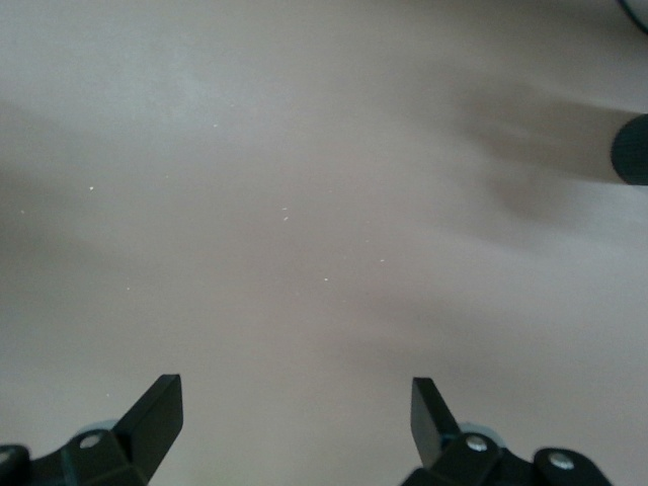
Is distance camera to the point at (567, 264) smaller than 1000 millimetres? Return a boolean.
true

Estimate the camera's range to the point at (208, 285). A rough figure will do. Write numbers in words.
five hundred fifty-seven millimetres

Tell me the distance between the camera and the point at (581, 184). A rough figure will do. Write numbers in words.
five hundred forty-two millimetres

